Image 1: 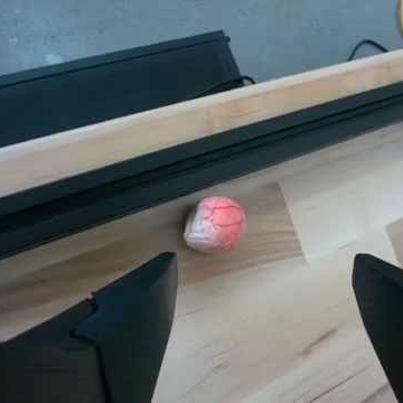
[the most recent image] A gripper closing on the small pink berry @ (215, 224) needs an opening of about 0.03 m.
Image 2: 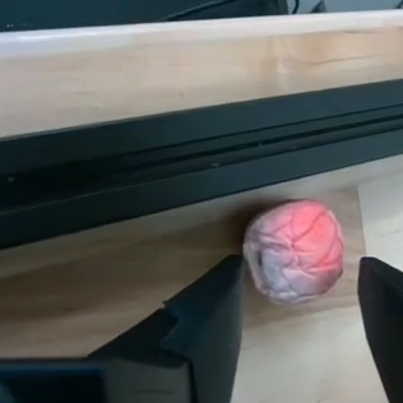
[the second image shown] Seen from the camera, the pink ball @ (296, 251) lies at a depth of 0.10 m.
